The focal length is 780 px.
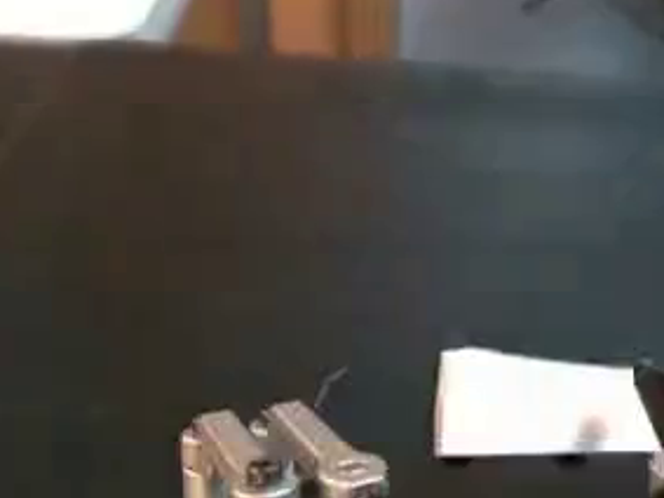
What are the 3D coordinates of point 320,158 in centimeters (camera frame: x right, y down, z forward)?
(-0.4, -3.9, 33.8)

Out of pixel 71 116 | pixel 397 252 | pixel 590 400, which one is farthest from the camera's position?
pixel 71 116

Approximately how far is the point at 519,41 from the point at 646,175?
2.00 m

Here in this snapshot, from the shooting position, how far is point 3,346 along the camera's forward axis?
0.27 meters

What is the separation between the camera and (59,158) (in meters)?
0.34

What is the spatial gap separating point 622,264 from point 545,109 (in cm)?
10.7

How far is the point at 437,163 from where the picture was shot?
33.5 cm

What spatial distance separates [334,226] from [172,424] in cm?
9.9

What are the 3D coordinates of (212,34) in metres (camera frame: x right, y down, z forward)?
(-0.153, -0.285, 1.045)

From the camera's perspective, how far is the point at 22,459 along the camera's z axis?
9.43 inches

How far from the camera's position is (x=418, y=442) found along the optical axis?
235 millimetres

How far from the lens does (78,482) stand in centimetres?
23.3

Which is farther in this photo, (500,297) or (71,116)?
(71,116)

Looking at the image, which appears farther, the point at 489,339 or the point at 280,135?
the point at 280,135

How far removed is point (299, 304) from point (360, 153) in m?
0.09

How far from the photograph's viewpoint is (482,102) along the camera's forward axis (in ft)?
1.21

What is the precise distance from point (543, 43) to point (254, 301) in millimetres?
2093

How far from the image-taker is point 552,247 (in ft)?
0.97

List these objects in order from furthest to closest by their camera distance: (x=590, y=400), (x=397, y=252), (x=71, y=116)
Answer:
(x=71, y=116) > (x=397, y=252) > (x=590, y=400)

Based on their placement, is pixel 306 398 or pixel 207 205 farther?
pixel 207 205

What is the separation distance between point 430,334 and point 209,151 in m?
0.14

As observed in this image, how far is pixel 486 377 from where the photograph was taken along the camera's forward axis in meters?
0.25

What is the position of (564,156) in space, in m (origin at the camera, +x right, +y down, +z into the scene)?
(0.105, -0.042, 0.336)
